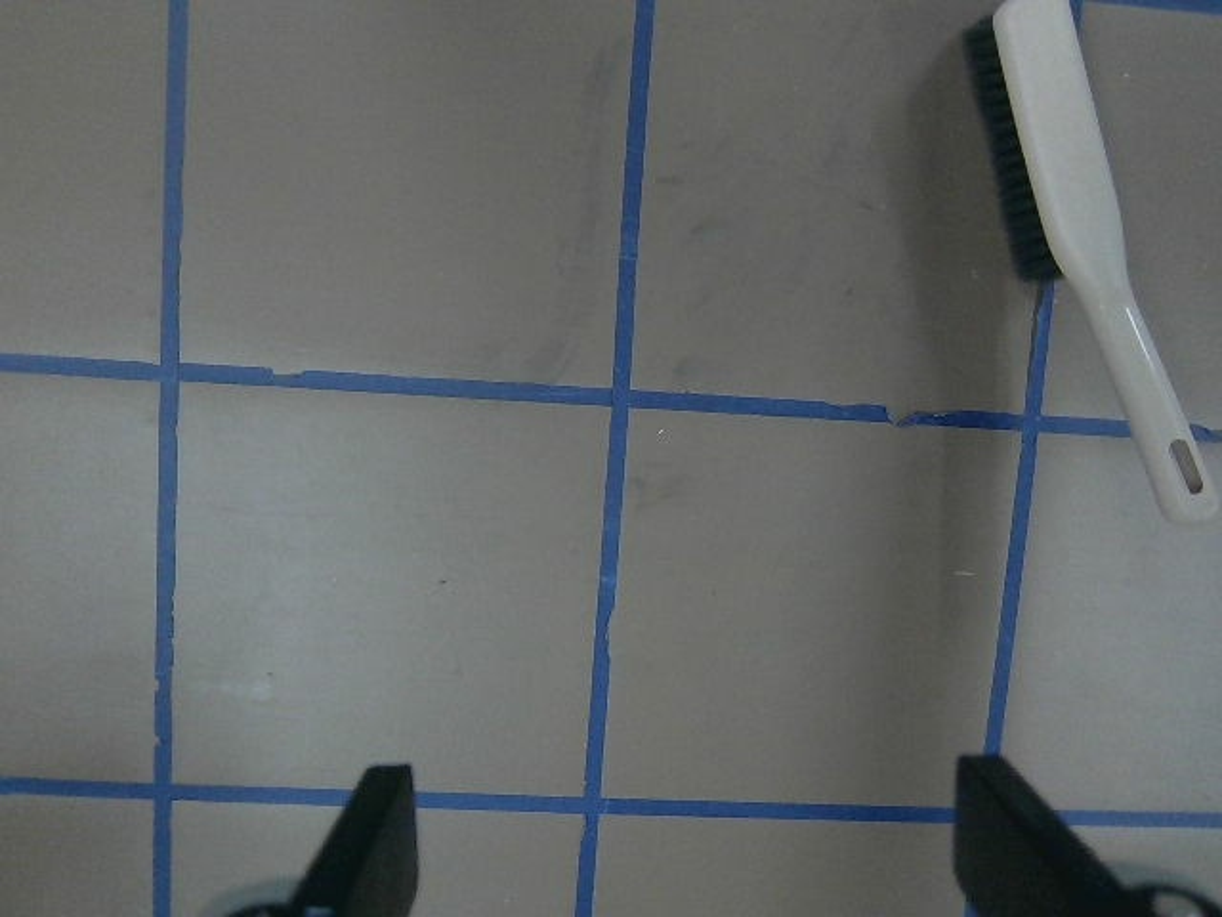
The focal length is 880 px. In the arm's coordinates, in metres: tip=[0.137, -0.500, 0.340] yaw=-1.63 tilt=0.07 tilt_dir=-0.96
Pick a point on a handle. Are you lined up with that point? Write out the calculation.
Handle: pixel (1186, 491)
Spot straight below the gripper: (605, 532)
Offset right in the picture ≈ 0.277 m
Offset up in the picture ≈ 0.023 m
Picture right, in the arm's axes = (cos(yaw), sin(yaw)) = (cos(-1.63), sin(-1.63)) = (-0.059, -0.998)
Picture up, in the arm's axes = (-sin(yaw), cos(yaw)) = (0.998, -0.059)
Move = offset right × picture right + offset up × picture up = 0.277 × (-0.059, -0.998) + 0.023 × (0.998, -0.059) = (0.007, -0.278) m
Goal = tip + move = (0.137, -0.500) + (0.007, -0.278) = (0.144, -0.778) m
Length of the move = √(0.007² + (-0.278)²) = 0.278 m
Lined up (within 0.02 m)? 0.278 ≥ 0.02, so no
